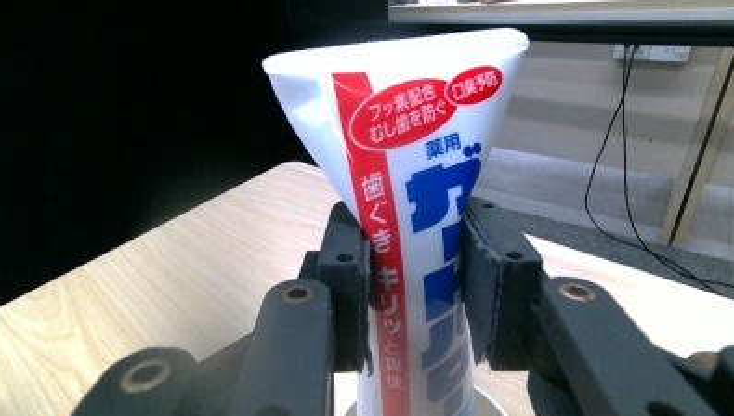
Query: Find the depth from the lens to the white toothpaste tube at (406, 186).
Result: The white toothpaste tube at (406, 186) is at a depth of 3.2 inches.
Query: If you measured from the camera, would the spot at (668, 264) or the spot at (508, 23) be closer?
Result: Comparing how far the spot at (668, 264) and the spot at (508, 23) are from the camera, the nearer is the spot at (508, 23).
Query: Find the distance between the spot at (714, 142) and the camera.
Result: Relative to the camera, the spot at (714, 142) sits at a depth of 43.1 inches.
